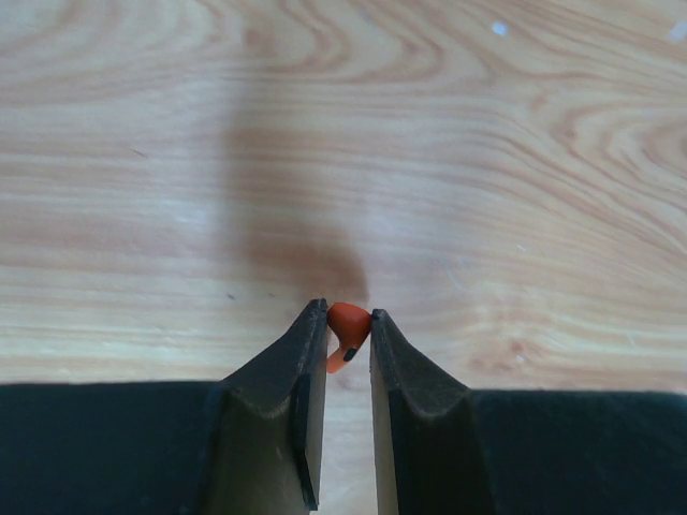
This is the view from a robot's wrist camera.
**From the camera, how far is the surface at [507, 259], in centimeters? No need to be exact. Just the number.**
16

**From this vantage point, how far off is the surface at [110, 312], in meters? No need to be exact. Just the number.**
0.14

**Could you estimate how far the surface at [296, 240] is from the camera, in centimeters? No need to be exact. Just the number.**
14

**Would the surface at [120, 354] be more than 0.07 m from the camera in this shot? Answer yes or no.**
Yes

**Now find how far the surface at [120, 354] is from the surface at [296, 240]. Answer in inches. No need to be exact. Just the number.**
3

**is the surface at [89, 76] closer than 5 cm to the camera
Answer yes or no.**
No

